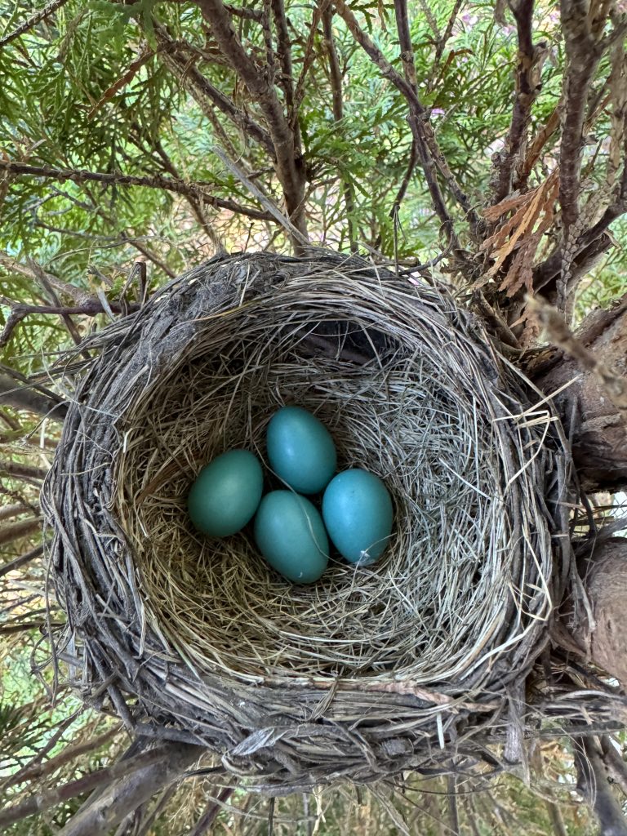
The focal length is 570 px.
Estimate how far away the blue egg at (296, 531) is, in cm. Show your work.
Edge pixels: (291, 491), (292, 581)
Real span ≈ 2.6 cm
Span in pixels = √((292 − 291)² + (581 − 491)²) = 90 px
Distance from the camera = focal length × real span / span in pixels = 570 × 2.6 / 90 = 16.5 cm
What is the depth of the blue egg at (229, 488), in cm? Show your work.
Edge pixels: (226, 452), (226, 537)
Real span ≈ 2.4 cm
Span in pixels = 537 − 452 = 85 px
Distance from the camera = focal length × real span / span in pixels = 570 × 2.4 / 85 = 16.1 cm
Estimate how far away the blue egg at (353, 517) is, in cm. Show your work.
Edge pixels: (358, 468), (359, 566)
Real span ≈ 2.9 cm
Span in pixels = √((359 − 358)² + (566 − 468)²) = 98 px
Distance from the camera = focal length × real span / span in pixels = 570 × 2.9 / 98 = 16.9 cm
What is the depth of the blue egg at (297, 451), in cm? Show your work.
Edge pixels: (301, 408), (301, 494)
Real span ≈ 2.6 cm
Span in pixels = 494 − 408 = 86 px
Distance from the camera = focal length × real span / span in pixels = 570 × 2.6 / 86 = 17.2 cm
